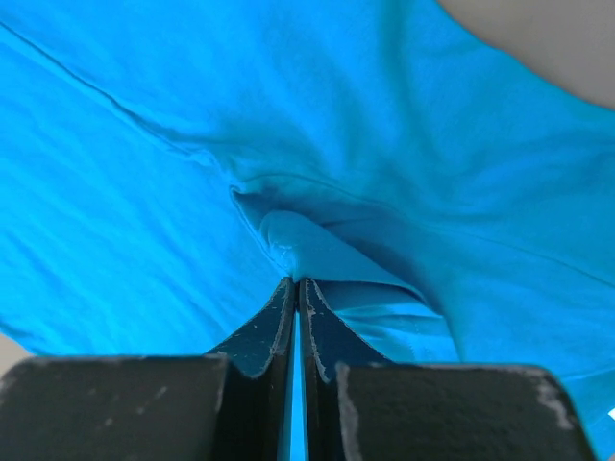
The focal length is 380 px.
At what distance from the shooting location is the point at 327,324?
96mm

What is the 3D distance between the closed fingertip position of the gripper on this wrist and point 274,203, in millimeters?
53

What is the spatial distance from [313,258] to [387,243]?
4.1 cm

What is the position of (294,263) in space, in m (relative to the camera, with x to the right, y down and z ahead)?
(-0.005, 0.013, 0.159)

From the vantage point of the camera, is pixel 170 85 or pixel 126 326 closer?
pixel 170 85

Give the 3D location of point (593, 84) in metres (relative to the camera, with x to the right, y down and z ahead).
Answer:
(0.112, -0.059, 0.146)

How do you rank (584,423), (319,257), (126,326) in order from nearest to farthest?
(319,257), (584,423), (126,326)

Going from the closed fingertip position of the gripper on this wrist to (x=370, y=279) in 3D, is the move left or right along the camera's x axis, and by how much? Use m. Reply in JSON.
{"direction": "right", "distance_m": 0.032}

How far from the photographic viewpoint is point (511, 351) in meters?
0.189

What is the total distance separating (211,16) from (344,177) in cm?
9.2

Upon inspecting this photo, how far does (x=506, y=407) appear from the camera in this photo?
1.24 inches

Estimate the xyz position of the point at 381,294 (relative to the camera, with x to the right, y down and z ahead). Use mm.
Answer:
(35, 29, 179)

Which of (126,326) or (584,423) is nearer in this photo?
(584,423)

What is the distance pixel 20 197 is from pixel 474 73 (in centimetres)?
24.8

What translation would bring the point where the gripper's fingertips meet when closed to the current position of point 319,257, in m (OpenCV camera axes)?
(0.009, -0.010, 0.017)

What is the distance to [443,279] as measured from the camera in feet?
0.599

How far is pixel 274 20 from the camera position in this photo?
16.0 centimetres

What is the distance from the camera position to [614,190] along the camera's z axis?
0.155 m

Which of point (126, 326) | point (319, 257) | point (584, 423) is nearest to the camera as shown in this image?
point (319, 257)

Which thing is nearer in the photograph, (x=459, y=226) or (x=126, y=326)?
(x=459, y=226)

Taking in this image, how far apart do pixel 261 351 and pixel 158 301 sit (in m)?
0.166

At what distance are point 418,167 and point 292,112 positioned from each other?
0.062m

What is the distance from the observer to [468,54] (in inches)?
5.83

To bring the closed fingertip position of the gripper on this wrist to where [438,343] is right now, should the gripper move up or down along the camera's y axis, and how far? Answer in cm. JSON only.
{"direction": "down", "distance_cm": 3.6}

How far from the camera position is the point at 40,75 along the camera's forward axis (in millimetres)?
190

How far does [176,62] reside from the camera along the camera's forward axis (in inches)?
6.85

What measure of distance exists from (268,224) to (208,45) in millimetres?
86
